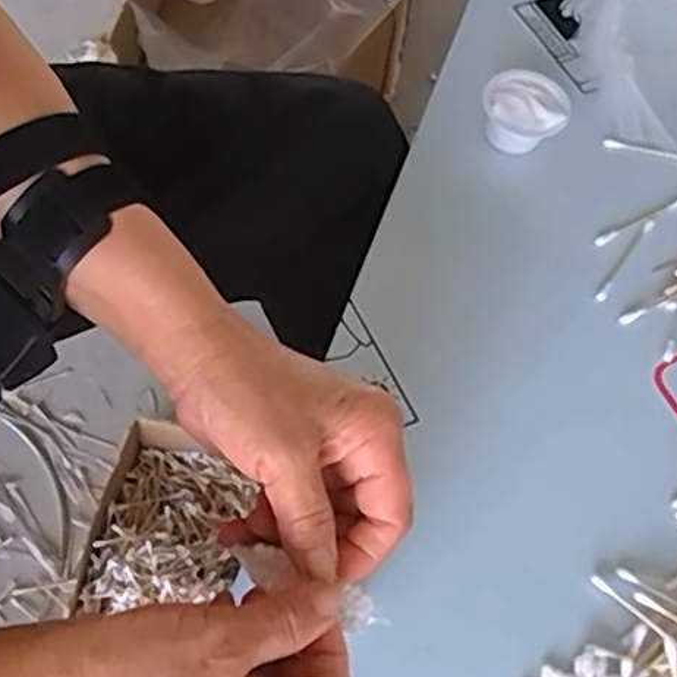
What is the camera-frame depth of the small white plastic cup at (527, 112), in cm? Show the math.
Edge pixels: (483, 112), (571, 112)
Actual size across the view ≈ 5.7 cm
Size in the image = 571 - 483 = 88 px
Focal length ≈ 830 px
Depth = focal length * actual size / size in the image = 830 * 5.7 / 88 = 53.8 cm
